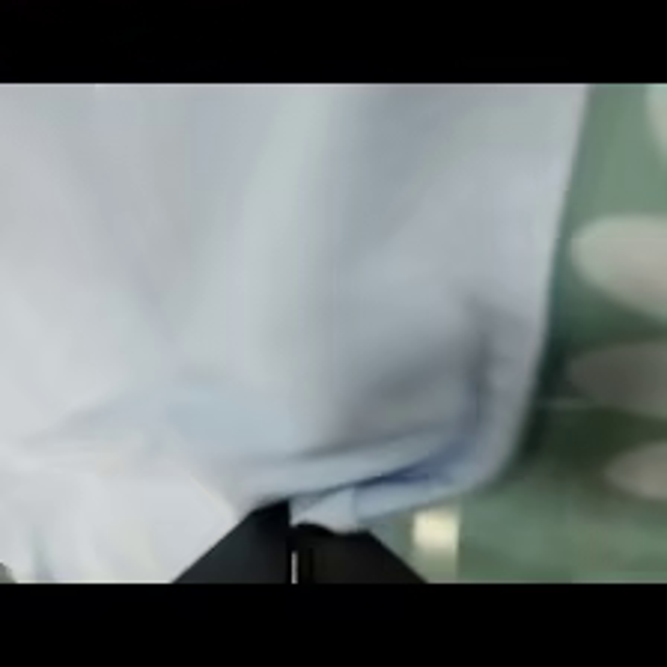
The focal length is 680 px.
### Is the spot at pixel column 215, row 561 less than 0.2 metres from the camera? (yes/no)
yes

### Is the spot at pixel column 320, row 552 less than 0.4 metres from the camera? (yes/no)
yes

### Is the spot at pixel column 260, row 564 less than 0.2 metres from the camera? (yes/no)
yes

